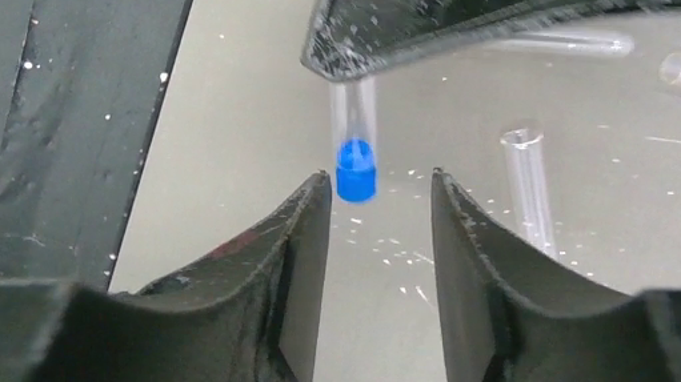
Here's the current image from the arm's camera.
Relative to the gripper, the vial at pixel (x=355, y=97) is on the left.
For the fingers to line up with the cap at pixel (x=355, y=167), the hand should shift 0.3 inches left.
From where the picture was taken, the cap at pixel (x=355, y=167) is about 6.1 inches away.
The forward offset of the vial at pixel (x=355, y=97) from the gripper's fingertips along the gripper's axis is 4.0 inches.
